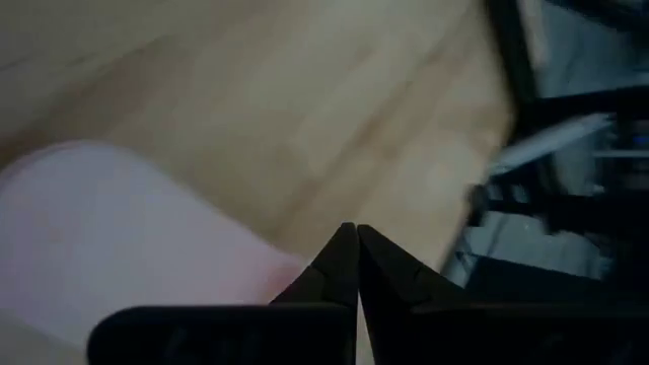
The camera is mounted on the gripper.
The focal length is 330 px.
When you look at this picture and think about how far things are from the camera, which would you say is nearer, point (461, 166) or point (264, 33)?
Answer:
point (264, 33)
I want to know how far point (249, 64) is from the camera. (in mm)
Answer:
212
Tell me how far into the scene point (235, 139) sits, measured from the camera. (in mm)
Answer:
209
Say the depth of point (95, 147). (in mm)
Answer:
161
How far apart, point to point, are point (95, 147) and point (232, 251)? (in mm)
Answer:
97
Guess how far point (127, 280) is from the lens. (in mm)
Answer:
174
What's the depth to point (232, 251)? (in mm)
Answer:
212
